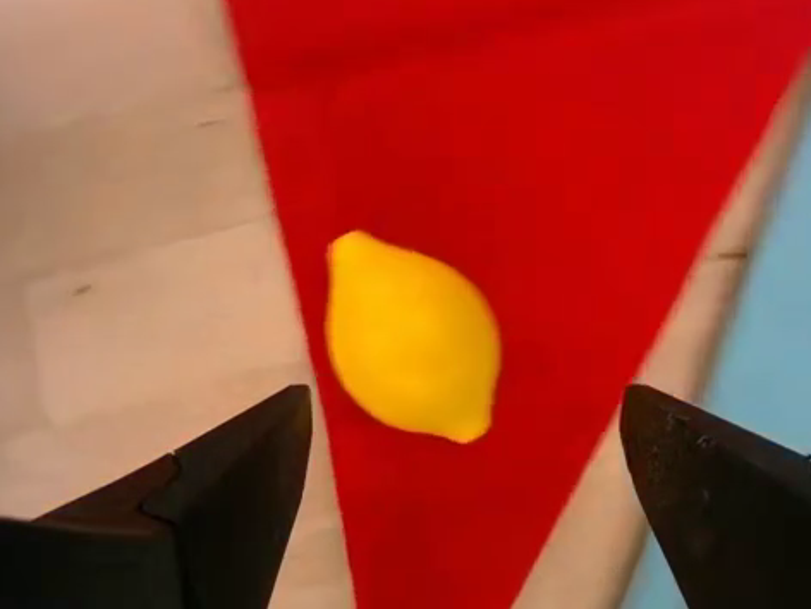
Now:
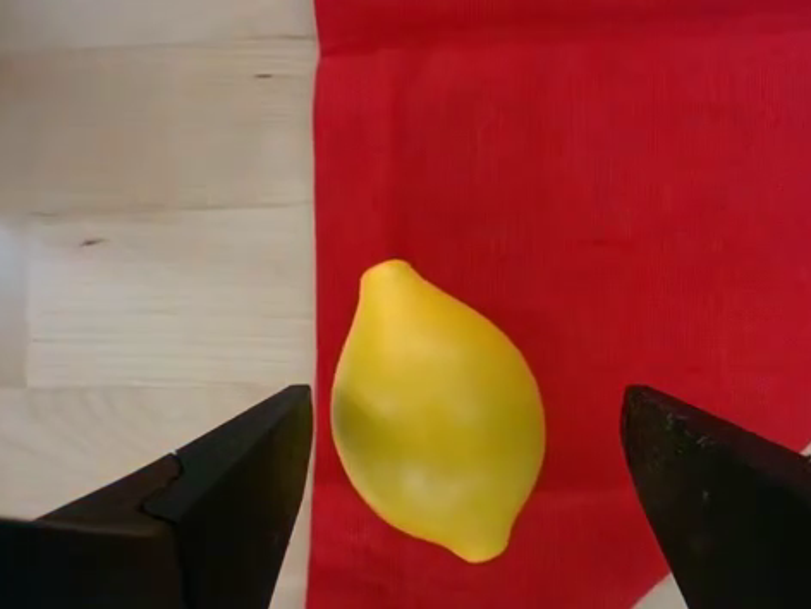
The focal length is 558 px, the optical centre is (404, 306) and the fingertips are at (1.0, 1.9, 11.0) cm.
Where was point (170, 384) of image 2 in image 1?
[183, 389]
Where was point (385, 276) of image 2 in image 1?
[349, 242]
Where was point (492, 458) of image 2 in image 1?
[462, 358]
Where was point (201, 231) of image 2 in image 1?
[178, 259]
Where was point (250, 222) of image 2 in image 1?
[219, 242]
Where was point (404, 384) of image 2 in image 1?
[382, 314]
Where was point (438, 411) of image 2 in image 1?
[411, 325]
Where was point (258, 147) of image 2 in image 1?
[211, 180]
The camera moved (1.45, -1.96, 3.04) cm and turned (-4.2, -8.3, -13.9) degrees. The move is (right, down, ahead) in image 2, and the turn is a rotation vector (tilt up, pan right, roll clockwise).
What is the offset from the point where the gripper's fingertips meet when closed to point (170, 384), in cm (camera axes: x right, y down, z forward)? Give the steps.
Match in image 1: (183, 389)
Lens distortion: small
Corrected for the turn = (183, 389) rotated by (4.2, 8.3, 13.9) degrees = (264, 302)
Disparity in x = 264 - 170 = 94 px
Pixels from centre = 264 - 404 = -140 px
Depth = (focal length * move right - pixels from centre * move ahead) / disparity = (558 * 1.45 - (-140) * 3.04) / 94 = (809.1 - (-425.6)) / 94 = 1234.7 / 94 = 13.1 cm
Right of the camera = (x - centre x) * depth / focal length = (170 - 404) * 13.1 / 558 = -5.5 cm
Down from the camera = (y - centre y) * depth / focal length = (384 - 306) * 13.1 / 558 = 1.8 cm
Offset = (right, down, depth) - fingertips = (-5.5, 1.8, 13.1) - (1.0, 1.9, 11.0) = (-6.5, -0.1, 2.1) cm
Is that point where the fingertips would close? no
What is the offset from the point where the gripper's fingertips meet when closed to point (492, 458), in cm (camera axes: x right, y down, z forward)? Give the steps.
Match in image 1: (462, 358)
Lens distortion: small
Corrected for the turn = (462, 358) rotated by (4.2, 8.3, 13.9) degrees = (535, 341)
Disparity in y = 341 - 458 = -117 px
Pixels from centre = 341 - 306 = 35 px
Depth = (focal length * move down - pixels from centre * move ahead) / disparity = (558 * (-1.96) - 35 * 3.04) / (-117) = (-1093.68 - 106.4) / (-117) = -1200.08 / (-117) = 10.3 cm
Right of the camera = (x - centre x) * depth / focal length = (492 - 404) * 10.3 / 558 = 1.6 cm
Down from the camera = (y - centre y) * depth / focal length = (458 - 306) * 10.3 / 558 = 2.8 cm
Offset = (right, down, depth) - fingertips = (1.6, 2.8, 10.3) - (1.0, 1.9, 11.0) = (0.6, 0.9, -0.7) cm
Is that point where the fingertips would close? yes
